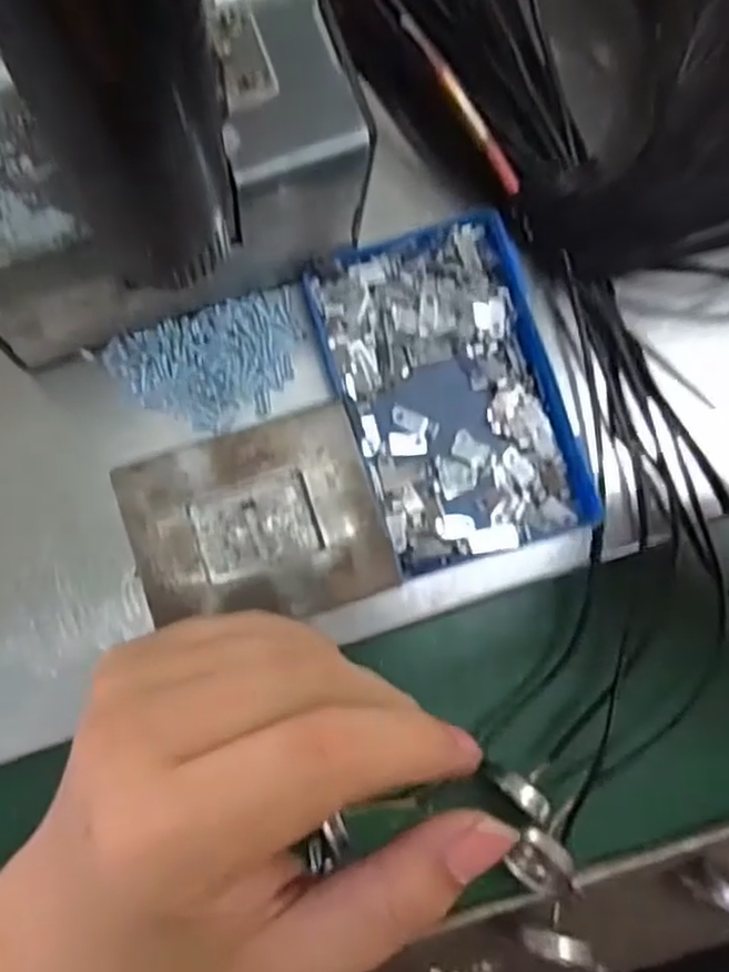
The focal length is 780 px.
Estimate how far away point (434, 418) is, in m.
0.26
